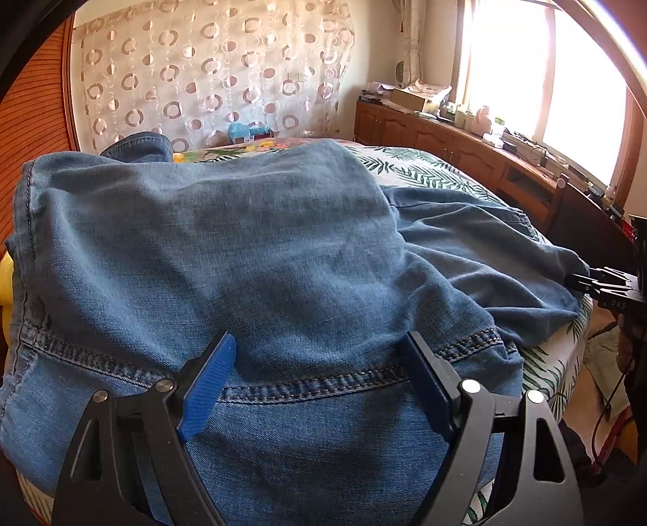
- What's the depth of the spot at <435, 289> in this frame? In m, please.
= 0.130
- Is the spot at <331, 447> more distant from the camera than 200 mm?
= no
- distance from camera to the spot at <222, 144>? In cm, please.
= 164.3
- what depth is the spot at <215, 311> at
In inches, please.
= 4.3
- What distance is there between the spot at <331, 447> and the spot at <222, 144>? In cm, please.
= 202.4
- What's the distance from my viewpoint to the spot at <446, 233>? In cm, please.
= 21.4
